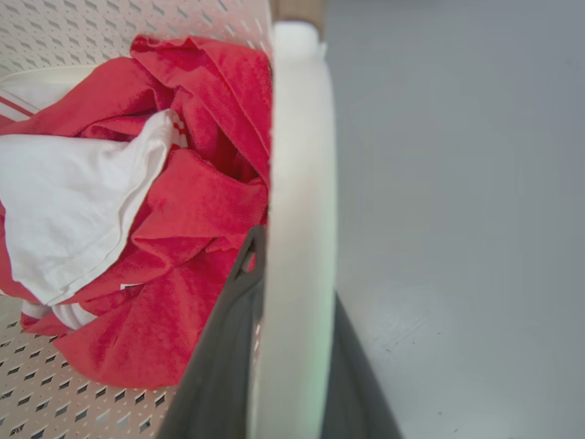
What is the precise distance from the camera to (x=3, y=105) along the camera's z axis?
0.190 m

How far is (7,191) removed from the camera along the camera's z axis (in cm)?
17.0

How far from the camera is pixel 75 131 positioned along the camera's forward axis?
7.90 inches

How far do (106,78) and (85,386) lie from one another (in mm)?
209

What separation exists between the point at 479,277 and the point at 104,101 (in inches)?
11.36

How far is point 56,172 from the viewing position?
0.175 meters

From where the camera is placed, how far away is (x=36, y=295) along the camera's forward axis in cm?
16.5

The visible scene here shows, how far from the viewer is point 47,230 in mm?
172

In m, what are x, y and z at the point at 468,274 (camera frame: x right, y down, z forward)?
(0.123, 0.038, 0.216)

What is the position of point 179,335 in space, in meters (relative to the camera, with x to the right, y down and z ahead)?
(-0.066, 0.068, 0.171)

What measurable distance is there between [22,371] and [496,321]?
12.78 inches

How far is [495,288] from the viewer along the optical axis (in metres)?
0.213

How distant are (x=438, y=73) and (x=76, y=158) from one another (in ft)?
0.827

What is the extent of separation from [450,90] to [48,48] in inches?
11.04

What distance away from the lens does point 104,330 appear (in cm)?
17.1

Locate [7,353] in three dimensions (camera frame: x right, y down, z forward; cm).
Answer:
(-19.7, 9.3, 18.6)

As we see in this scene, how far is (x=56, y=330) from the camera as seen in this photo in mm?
191

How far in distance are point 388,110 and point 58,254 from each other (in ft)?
0.779
